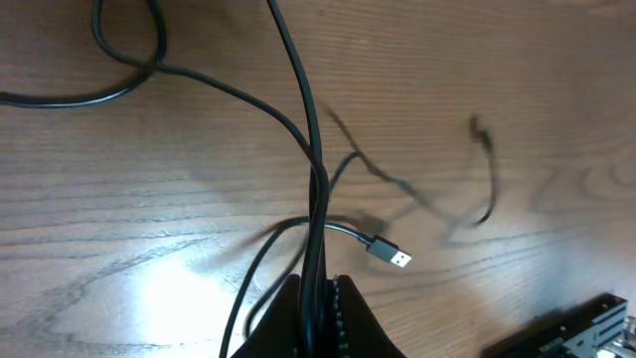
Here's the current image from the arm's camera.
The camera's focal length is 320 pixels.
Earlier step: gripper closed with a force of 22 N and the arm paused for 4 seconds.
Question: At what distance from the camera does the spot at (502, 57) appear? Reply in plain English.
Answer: I'd estimate 30.8cm.

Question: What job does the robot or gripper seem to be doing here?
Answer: It seems to be handling or sorting out black cables.

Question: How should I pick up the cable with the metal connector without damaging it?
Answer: Hold it by the plastic housing behind the metal connector, and avoid yanking or sharply bending the cord.

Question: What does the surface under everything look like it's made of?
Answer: Wood, or a wood-look finish.

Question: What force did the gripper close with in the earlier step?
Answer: The gripper closed with a force of 22 N.

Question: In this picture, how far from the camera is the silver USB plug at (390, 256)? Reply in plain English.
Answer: About 27.3cm from the camera.

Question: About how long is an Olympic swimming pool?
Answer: An Olympic swimming pool is 50 metres long.

